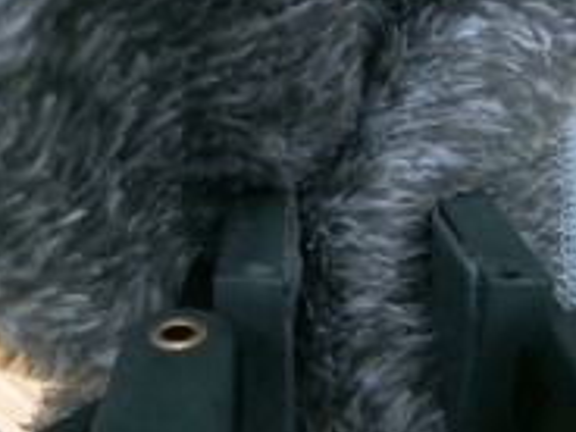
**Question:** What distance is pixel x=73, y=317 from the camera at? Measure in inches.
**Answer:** Roughly 3.4 inches from the viewpoint.

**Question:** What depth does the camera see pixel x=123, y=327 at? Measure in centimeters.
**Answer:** Roughly 8.9 centimeters.

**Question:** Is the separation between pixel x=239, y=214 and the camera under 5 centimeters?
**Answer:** Nope

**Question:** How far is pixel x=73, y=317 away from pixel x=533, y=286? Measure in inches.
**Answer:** My estimate is 2.2 inches.

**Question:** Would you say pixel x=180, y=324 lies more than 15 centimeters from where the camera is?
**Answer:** Nope

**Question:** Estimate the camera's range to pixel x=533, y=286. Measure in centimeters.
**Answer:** About 7.4 centimeters from the camera.

